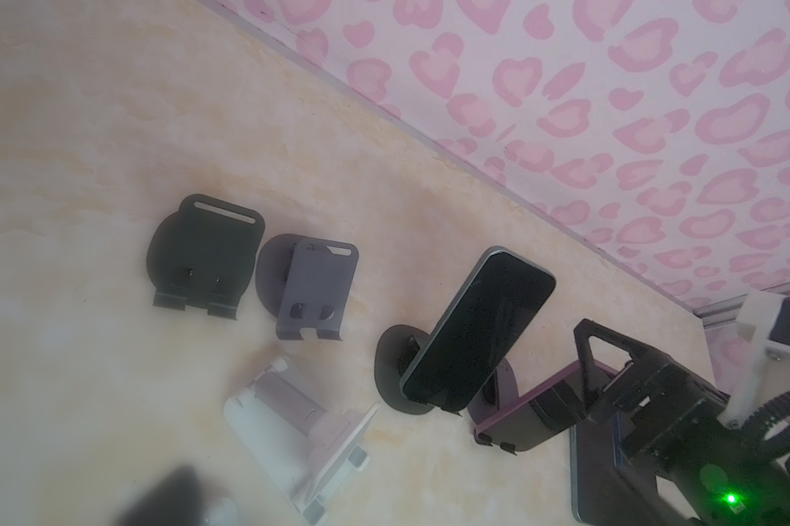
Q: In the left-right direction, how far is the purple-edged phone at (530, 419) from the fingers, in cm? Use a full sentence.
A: Measured left/right from the fingertips, the purple-edged phone at (530, 419) sits 13.2 cm to the right.
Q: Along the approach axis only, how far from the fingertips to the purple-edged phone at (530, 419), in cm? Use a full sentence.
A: Only counting the approach direction, the purple-edged phone at (530, 419) is forward of the fingertip plane by 22.9 cm.
